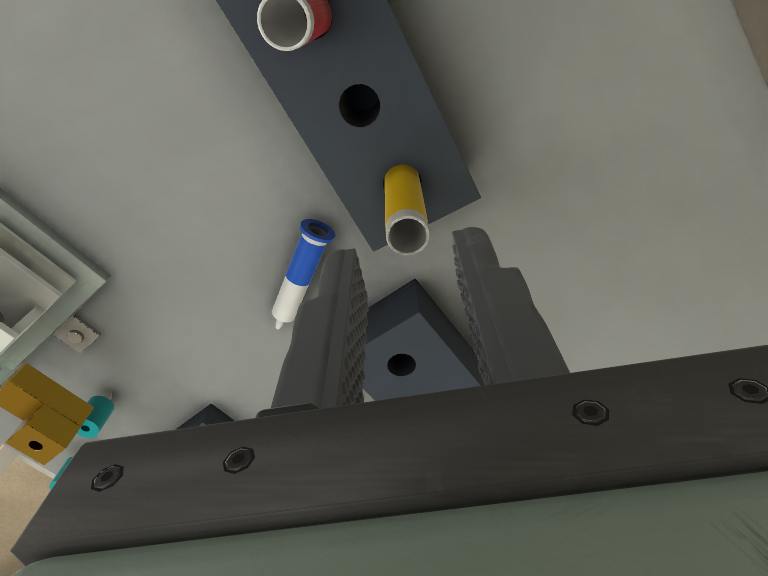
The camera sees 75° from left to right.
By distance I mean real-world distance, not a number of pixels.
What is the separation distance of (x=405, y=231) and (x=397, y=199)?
0.59 inches

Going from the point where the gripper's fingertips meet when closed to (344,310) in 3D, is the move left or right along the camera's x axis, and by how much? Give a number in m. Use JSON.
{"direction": "left", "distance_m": 0.018}

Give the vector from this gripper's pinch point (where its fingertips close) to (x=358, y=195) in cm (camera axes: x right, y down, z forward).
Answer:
(-2.0, -3.7, 7.6)

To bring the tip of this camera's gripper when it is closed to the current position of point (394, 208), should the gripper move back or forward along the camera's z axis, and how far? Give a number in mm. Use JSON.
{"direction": "forward", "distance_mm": 26}

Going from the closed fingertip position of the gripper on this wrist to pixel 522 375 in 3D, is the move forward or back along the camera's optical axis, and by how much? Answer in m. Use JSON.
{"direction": "back", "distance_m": 0.069}

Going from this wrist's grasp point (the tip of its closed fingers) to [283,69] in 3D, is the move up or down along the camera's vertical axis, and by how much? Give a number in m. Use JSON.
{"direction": "up", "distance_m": 0.085}

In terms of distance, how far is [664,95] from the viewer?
25.9cm

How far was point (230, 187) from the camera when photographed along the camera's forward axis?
0.284 metres

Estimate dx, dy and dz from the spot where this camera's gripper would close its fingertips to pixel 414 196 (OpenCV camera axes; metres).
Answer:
(0.004, -0.029, 0.036)

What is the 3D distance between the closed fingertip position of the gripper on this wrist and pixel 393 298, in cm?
14.8

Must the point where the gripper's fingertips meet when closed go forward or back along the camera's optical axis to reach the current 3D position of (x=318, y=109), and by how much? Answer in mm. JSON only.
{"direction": "forward", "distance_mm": 56}

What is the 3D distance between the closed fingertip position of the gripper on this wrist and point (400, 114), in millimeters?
90

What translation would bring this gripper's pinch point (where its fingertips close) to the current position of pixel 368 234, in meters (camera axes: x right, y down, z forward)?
(-0.016, -0.019, 0.086)

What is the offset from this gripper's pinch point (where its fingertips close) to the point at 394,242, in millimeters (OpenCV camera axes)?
(-4, -10, 28)

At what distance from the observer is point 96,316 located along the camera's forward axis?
328mm

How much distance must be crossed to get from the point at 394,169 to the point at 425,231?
5.5 centimetres

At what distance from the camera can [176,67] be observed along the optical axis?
25.2 centimetres

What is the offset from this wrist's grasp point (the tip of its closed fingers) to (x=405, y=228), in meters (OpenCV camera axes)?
(0.001, -0.017, 0.044)

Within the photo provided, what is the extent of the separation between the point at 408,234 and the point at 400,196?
16 mm

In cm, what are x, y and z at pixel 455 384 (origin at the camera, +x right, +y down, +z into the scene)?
(4.4, 5.9, 30.6)
